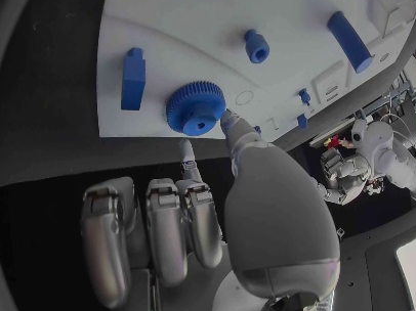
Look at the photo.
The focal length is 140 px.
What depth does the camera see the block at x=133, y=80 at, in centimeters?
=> 5.6 cm
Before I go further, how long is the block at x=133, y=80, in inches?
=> 1.2 in
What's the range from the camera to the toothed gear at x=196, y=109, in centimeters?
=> 11.4 cm
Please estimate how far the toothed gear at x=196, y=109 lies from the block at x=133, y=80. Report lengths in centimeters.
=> 6.2 cm
